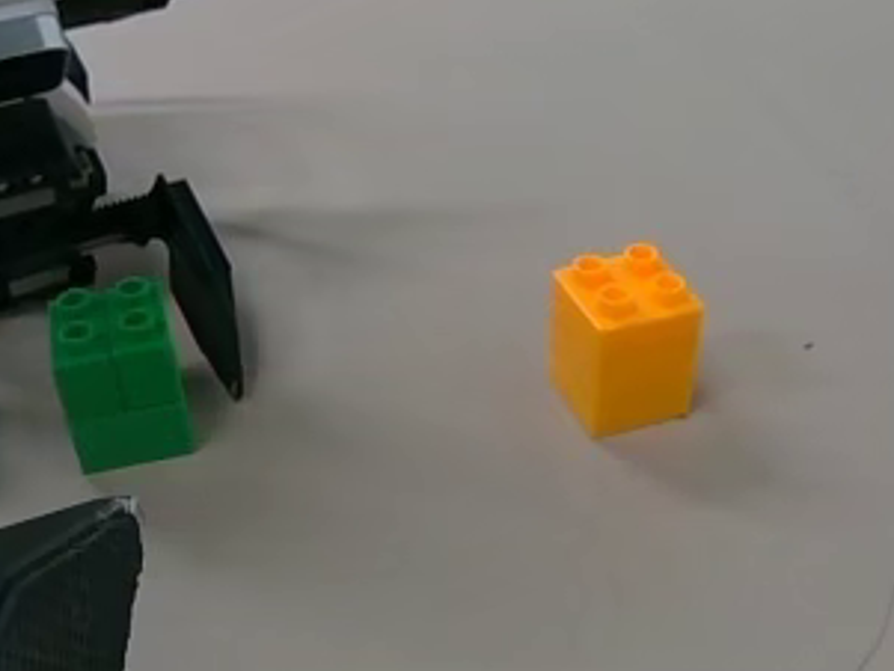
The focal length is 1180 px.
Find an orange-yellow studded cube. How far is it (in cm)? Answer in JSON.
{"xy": [631, 331], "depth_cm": 30.9}
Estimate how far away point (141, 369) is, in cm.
30.6
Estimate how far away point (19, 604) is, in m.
0.07
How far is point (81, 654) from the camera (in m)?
0.09
